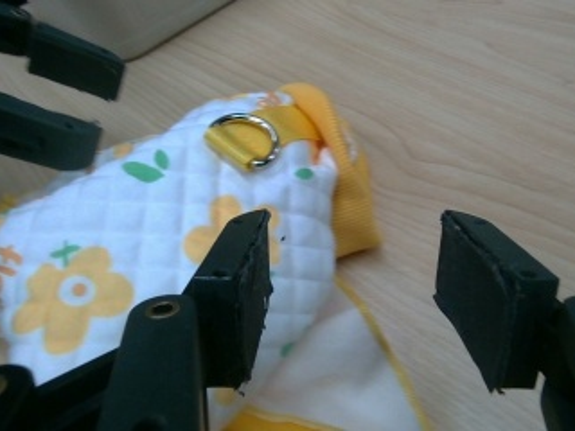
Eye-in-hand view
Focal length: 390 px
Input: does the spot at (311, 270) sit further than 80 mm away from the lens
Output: yes
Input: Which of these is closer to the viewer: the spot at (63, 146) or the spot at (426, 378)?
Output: the spot at (426, 378)
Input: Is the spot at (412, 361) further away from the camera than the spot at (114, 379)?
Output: yes
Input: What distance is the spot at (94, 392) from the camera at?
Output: ~65 mm
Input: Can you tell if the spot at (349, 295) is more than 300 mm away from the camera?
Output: no
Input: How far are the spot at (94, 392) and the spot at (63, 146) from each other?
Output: ~127 mm
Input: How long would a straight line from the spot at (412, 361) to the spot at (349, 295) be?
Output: ~35 mm
